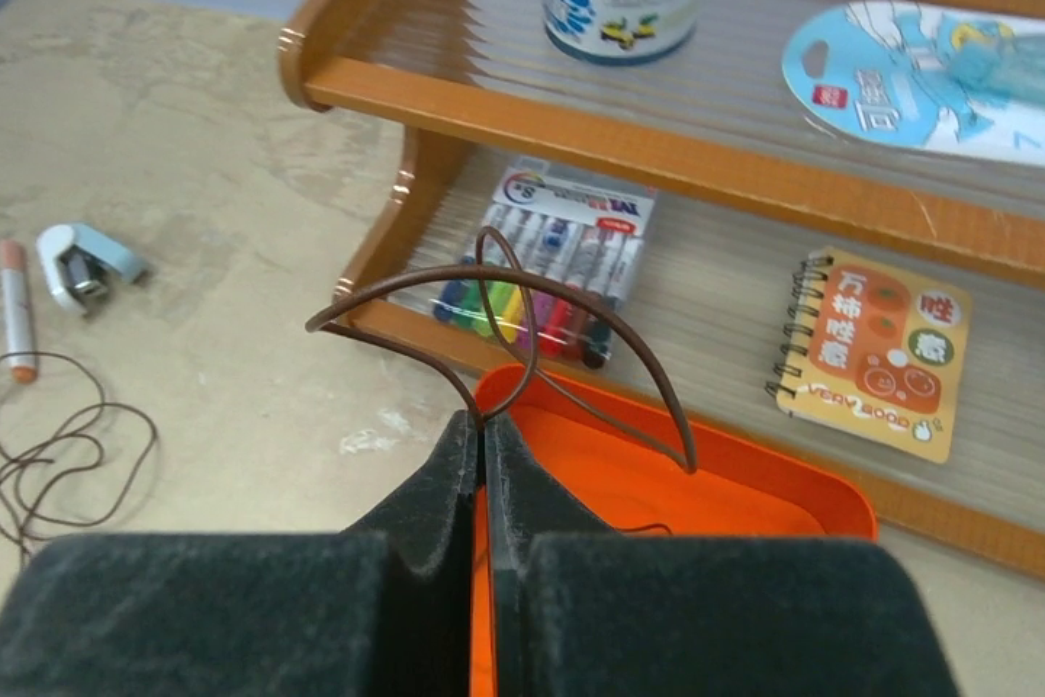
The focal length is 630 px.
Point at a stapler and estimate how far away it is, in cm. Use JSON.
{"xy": [80, 253], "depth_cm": 42.4}
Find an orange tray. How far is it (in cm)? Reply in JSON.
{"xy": [755, 492], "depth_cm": 32.2}
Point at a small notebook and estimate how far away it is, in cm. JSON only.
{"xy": [875, 330], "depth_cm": 32.6}
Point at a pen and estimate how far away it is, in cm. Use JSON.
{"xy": [16, 311], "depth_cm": 42.1}
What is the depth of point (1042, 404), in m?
0.321
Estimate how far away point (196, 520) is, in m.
0.352
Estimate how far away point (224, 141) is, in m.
0.487
